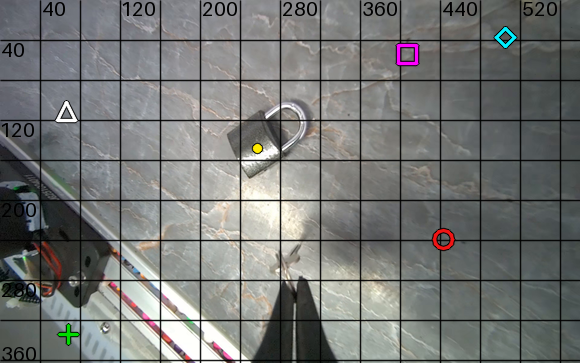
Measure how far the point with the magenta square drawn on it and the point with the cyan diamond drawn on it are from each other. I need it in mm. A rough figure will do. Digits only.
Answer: 44
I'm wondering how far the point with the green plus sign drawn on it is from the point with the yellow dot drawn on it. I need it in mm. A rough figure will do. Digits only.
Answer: 284
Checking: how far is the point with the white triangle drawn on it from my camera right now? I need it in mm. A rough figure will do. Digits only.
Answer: 189
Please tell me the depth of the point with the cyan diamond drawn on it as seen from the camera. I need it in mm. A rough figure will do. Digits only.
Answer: 102
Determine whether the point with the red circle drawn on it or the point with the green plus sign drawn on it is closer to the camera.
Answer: point with the red circle drawn on it
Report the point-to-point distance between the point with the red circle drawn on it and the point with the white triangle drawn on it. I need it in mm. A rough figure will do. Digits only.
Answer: 318
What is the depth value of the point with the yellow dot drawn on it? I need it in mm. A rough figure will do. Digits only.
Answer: 128
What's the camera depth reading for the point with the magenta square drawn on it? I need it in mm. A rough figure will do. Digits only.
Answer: 113
